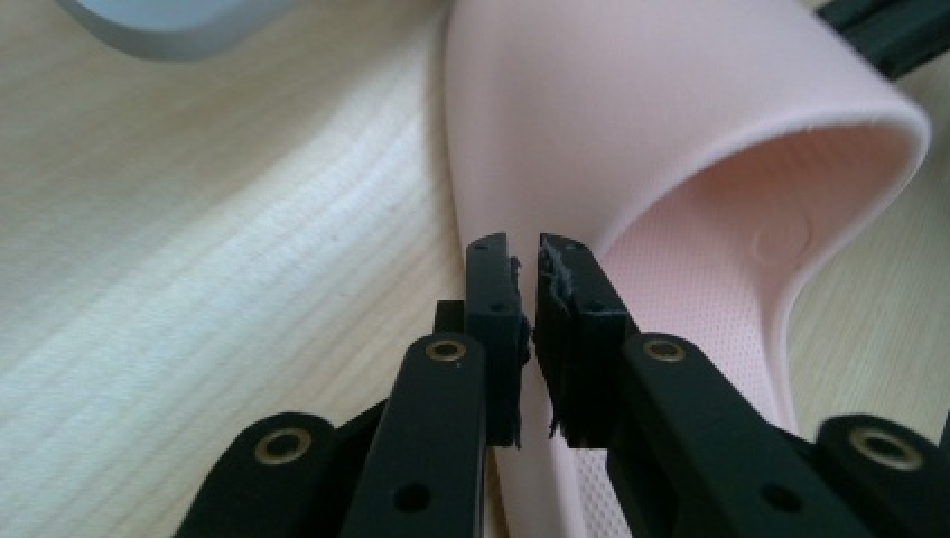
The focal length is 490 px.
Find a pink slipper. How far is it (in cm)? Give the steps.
Location: (767, 173)
Opposite edges: (448, 53), (846, 242)
Span in the image = √((846 − 448)² + (242 − 53)²) = 441 px
True span ≈ 13.8 cm
Distance = focal length × true span ÷ span in the image = 490 × 13.8 ÷ 441 = 15.3 cm
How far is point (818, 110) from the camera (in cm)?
9.7
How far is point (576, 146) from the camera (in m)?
0.103
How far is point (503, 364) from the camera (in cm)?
7.8
